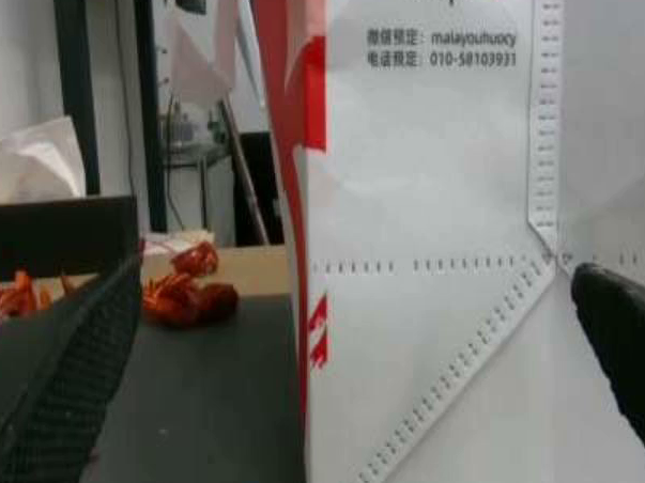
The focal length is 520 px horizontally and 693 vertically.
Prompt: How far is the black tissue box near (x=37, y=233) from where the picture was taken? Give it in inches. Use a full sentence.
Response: The black tissue box near (x=37, y=233) lies at roughly 26.7 inches from the camera.

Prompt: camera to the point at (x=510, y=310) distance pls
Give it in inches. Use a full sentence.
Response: The point at (x=510, y=310) appears at a camera distance of 8.2 inches.

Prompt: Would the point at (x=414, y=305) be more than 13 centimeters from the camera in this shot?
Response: yes

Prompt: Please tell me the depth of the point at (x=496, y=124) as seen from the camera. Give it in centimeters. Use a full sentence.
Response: The camera sees the point at (x=496, y=124) at a depth of 20.2 centimeters.

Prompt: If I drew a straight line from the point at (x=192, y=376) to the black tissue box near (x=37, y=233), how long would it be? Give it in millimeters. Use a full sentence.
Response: The vector from the point at (x=192, y=376) to the black tissue box near (x=37, y=233) has a length of 404 millimeters.

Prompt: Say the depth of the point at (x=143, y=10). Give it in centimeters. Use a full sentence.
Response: Relative to the camera, the point at (x=143, y=10) sits at a depth of 124.4 centimeters.

